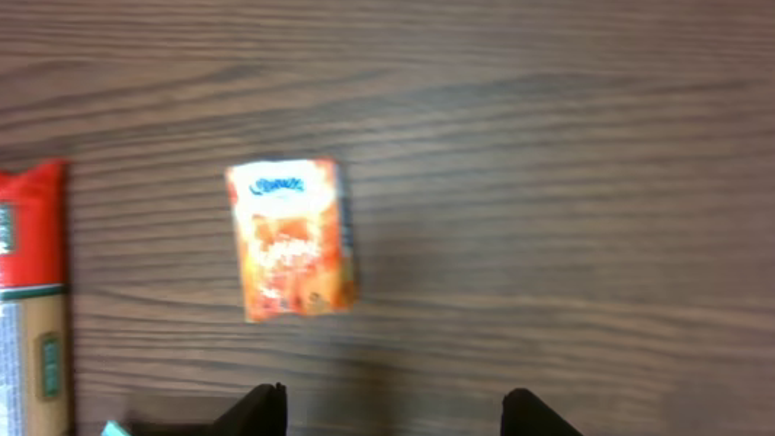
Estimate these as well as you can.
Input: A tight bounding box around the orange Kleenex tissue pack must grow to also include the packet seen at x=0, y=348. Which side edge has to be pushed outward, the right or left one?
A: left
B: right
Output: A
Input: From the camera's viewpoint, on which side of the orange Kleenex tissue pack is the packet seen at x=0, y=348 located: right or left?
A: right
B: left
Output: B
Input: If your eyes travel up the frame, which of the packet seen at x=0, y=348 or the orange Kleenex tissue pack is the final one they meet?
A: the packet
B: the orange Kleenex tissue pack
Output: B
